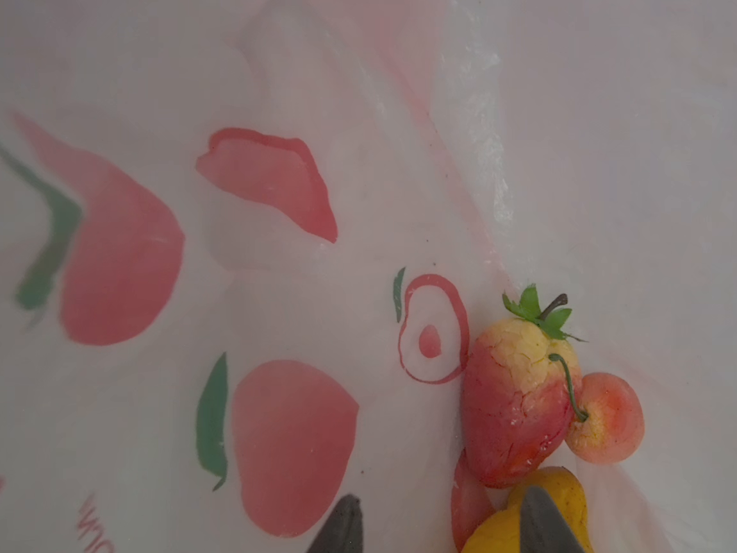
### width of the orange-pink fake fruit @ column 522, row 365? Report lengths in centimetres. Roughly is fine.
5

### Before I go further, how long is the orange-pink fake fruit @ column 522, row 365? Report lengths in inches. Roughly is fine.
5

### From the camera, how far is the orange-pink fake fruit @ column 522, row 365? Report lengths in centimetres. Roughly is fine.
20

